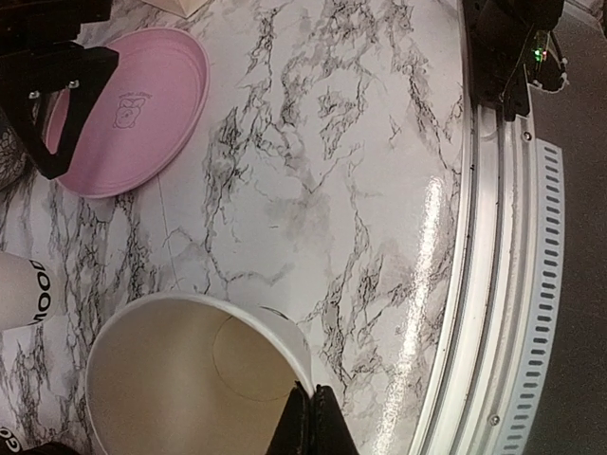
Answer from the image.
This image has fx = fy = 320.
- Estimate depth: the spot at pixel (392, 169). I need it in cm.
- 26.2 cm.
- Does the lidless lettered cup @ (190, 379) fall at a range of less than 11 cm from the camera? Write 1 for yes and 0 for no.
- 0
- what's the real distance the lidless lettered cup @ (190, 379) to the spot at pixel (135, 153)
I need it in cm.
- 22.3 cm.
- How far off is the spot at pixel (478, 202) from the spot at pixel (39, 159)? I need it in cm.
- 32.2 cm.
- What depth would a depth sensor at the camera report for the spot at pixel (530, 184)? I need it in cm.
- 25.7 cm.
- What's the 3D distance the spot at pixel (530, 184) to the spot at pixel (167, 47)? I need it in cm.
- 39.9 cm.
